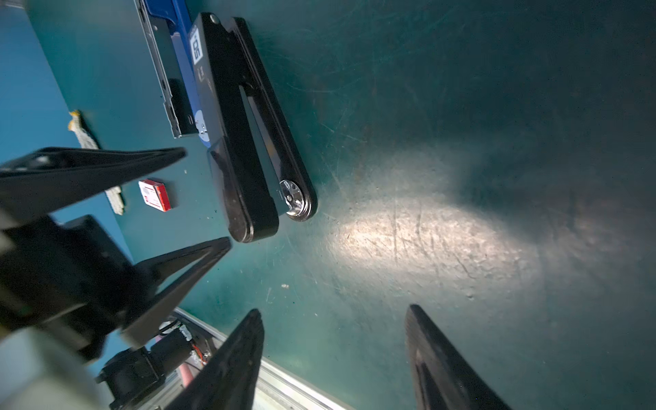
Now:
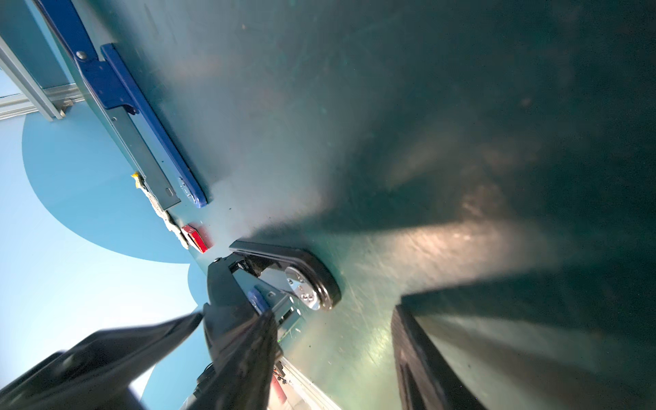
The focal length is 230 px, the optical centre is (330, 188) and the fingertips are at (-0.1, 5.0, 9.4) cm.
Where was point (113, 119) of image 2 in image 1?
[154, 28]
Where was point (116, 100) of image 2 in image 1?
[161, 12]
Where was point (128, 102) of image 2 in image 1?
[171, 18]
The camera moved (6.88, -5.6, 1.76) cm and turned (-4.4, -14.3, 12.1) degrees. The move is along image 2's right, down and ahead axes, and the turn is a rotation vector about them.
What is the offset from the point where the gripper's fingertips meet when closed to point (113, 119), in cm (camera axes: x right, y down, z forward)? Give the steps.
In image 1: (154, 28)
Lens distortion: small
Corrected for the turn = (154, 28) rotated by (4.4, 14.3, -12.1) degrees = (200, 60)
Disparity in x = 200 − 113 = 87 px
Pixels from centre = 200 − 330 = -130 px
Depth = (focal length × move right − pixels from centre × move ahead) ÷ disparity = (230 × 6.88 − (-130) × 1.76) ÷ 87 = (1582.4 − (-228.8)) ÷ 87 = 1811.2 ÷ 87 = 20.8 cm
Right of the camera ≈ -19.6 cm
Down from the camera ≈ -5.8 cm
Offset = (right, down, depth) − fingertips = (-19.6, -5.8, 20.8) − (-0.1, 5.0, 9.4) = (-19.5, -10.8, 11.4) cm
Would the fingertips close on that exact spot? no
